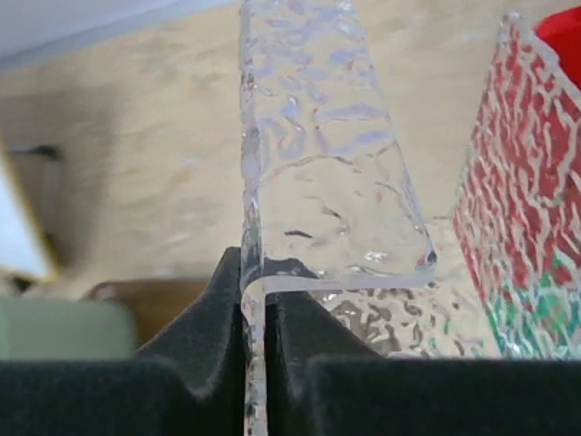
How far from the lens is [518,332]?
7.03 inches

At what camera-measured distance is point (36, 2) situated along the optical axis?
0.55m

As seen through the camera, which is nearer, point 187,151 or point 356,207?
point 356,207

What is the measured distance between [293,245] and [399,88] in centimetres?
29.7

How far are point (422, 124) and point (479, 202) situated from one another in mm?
176

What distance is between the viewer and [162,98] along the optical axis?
52.5cm

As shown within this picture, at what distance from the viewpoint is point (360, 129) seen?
0.13m

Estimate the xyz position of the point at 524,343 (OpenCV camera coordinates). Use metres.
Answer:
(0.071, 0.038, 0.176)

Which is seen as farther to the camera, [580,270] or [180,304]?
[180,304]

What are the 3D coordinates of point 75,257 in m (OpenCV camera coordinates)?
(-0.228, 0.042, 0.586)

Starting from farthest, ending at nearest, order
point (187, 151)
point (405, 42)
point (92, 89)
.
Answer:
1. point (92, 89)
2. point (187, 151)
3. point (405, 42)

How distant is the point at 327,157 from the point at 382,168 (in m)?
0.01

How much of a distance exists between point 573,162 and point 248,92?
0.290ft

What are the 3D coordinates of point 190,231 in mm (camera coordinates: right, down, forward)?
(-88, 12, 491)

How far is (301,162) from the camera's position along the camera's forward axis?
126 millimetres

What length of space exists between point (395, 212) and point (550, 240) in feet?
0.23

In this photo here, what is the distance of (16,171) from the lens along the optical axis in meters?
0.66

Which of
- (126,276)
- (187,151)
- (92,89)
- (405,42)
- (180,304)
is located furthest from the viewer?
(92,89)

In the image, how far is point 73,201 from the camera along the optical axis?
59.6cm

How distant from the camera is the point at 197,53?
1.650ft

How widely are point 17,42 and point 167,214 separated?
1.150 feet

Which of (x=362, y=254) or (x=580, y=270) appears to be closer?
(x=362, y=254)

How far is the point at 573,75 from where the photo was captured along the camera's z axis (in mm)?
300
